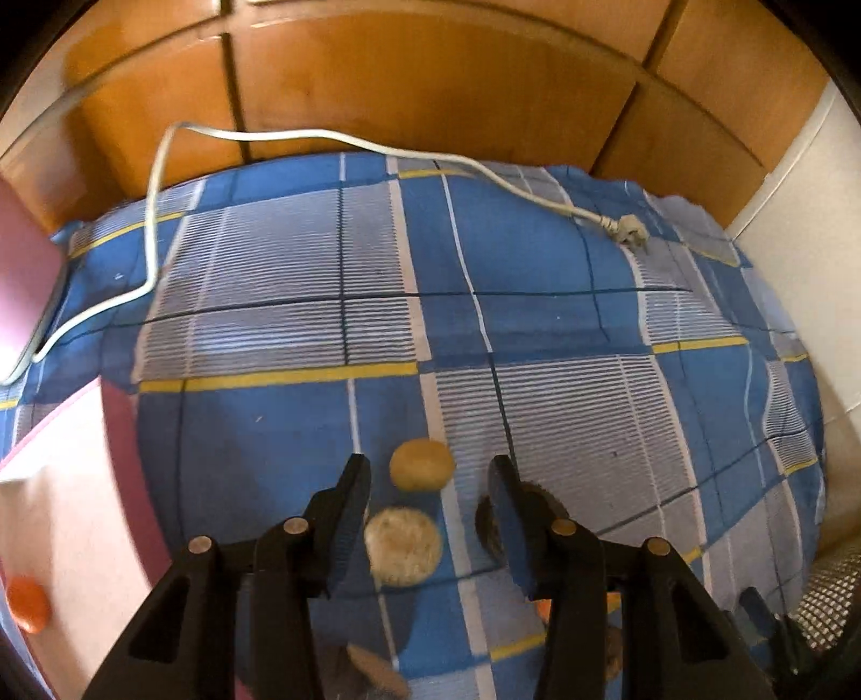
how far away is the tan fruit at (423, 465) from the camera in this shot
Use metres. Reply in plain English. The tan fruit at (423, 465) lies at roughly 0.137 m from the camera.
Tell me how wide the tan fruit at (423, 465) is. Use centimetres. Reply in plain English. The tan fruit at (423, 465) is approximately 2.8 cm in width.
